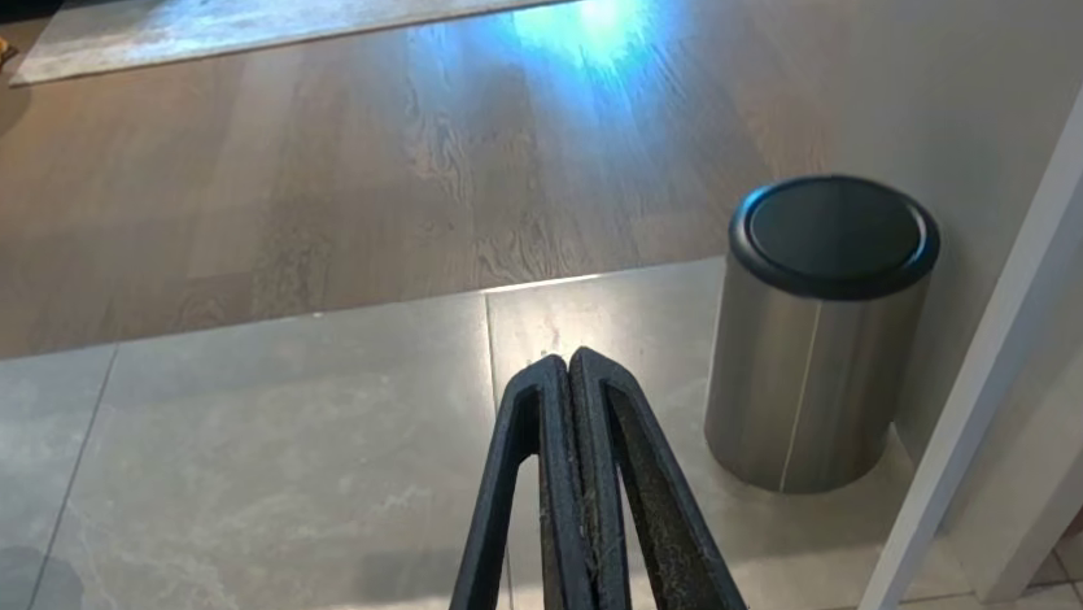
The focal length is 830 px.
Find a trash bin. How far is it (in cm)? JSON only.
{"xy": [830, 260], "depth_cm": 80.5}
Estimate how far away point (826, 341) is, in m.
0.820
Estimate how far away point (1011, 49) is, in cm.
68.4
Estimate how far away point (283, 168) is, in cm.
158.4
